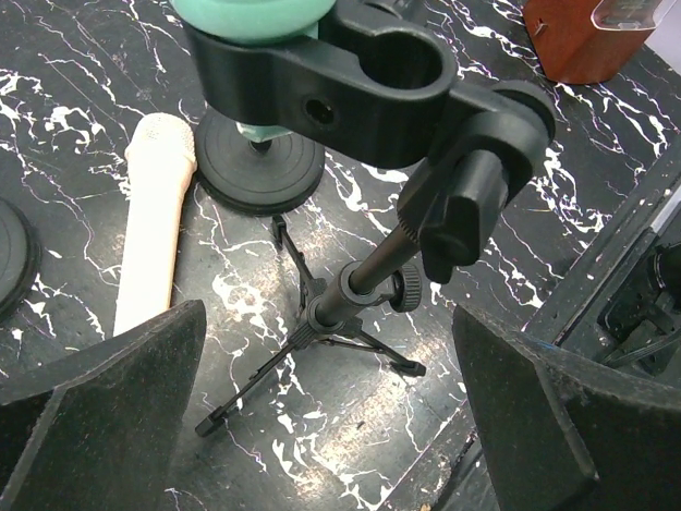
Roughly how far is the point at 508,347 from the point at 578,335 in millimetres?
330

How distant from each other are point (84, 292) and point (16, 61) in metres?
0.207

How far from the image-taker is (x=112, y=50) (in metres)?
0.365

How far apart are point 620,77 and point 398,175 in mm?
323

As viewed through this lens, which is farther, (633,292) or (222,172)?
(633,292)

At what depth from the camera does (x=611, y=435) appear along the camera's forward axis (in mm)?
66

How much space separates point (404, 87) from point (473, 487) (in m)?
0.326

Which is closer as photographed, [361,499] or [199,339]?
[199,339]

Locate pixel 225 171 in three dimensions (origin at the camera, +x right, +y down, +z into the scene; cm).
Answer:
(-9.0, -6.6, 33.3)

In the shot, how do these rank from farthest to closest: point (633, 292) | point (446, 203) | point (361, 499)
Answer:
1. point (633, 292)
2. point (361, 499)
3. point (446, 203)

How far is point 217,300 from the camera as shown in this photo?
0.318 m

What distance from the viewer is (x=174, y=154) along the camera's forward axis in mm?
306

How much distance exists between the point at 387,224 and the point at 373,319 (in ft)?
0.273

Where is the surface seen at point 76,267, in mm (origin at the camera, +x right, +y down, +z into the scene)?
(-191, 9, 304)

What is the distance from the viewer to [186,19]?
0.074 meters

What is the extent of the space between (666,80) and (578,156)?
0.190 metres

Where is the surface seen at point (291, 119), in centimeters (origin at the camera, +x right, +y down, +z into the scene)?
(-1.0, -2.8, 8.7)

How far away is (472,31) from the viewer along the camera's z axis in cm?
46.7

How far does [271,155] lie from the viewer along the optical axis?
13.61 inches

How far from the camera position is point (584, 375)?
84 millimetres

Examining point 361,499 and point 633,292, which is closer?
point 361,499

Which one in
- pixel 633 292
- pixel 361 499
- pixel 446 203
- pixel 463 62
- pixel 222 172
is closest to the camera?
pixel 446 203

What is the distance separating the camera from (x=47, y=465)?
0.219 ft
